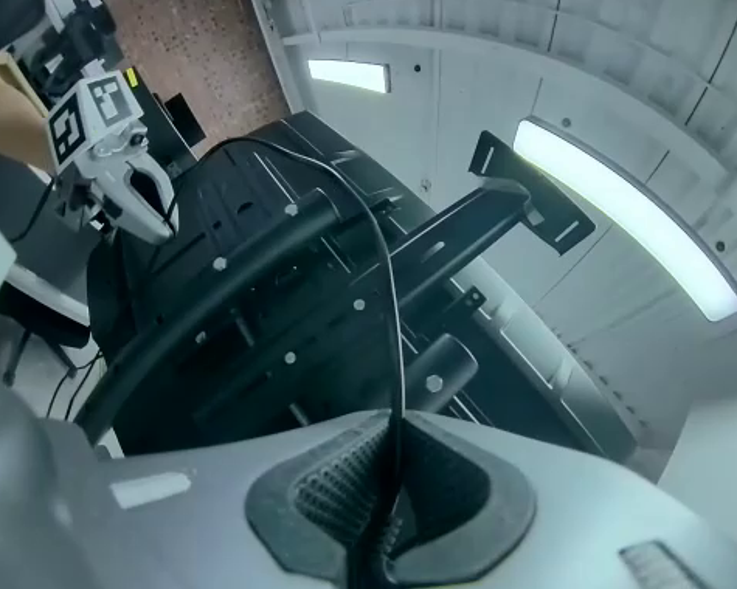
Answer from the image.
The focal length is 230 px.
**For this image, determine the depth of the spot at pixel (551,219). Reply in plain English.**
About 32.4cm from the camera.

**Say whether the spot at pixel (413,295) sits closer to the lens than the spot at pixel (548,391) does.**
Yep.

**Which would the camera see as farther away: the spot at pixel (444,118) or the spot at pixel (442,196)? Reply in plain English.**
It's the spot at pixel (442,196).

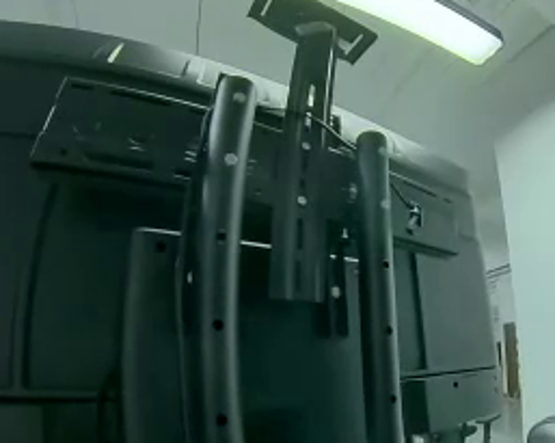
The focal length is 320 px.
**For this image, determine the depth of the spot at pixel (486,128). Reply in plain English.**
About 178.9cm from the camera.

**Say whether the spot at pixel (335,279) sits closer to the lens than the stand @ (290,290) does.**
Nope.

**Which would the camera see as farther away: the spot at pixel (134,394) or the spot at pixel (534,292)? Reply in plain English.**
It's the spot at pixel (534,292).

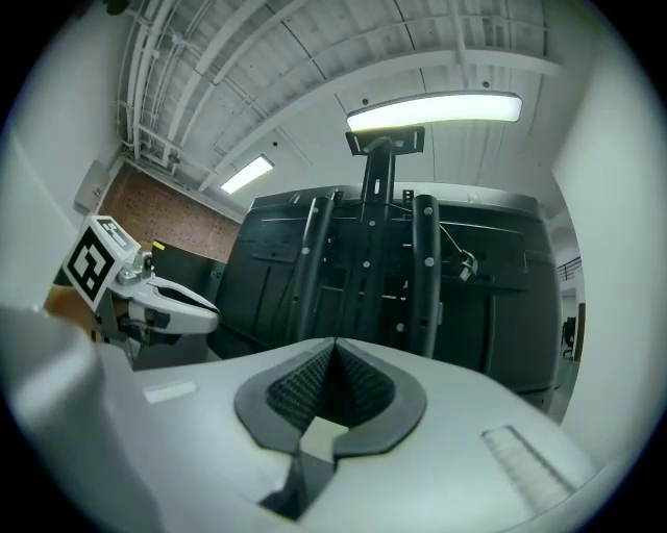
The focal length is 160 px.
**For this image, determine the depth of the spot at pixel (384,196). Reply in plain English.**
About 32.2cm from the camera.

**Say whether the spot at pixel (422,221) sits closer to the lens than the spot at pixel (348,132) does.**
Yep.

**Which would the camera see as farther away: the spot at pixel (339,136) or the spot at pixel (216,312)? Reply in plain English.**
It's the spot at pixel (339,136).

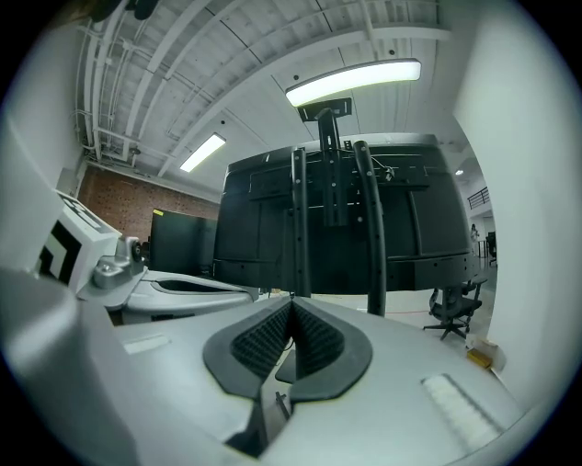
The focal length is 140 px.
**For this image, determine the depth of the stand @ (333,220). Reply in plain English.**
About 40.8cm from the camera.

**Say whether the spot at pixel (377,192) sits closer to the lens than the spot at pixel (277,249) does.**
Yep.

**Which would the camera see as farther away: the spot at pixel (291,130) or the spot at pixel (334,308)? Reply in plain English.**
It's the spot at pixel (291,130).

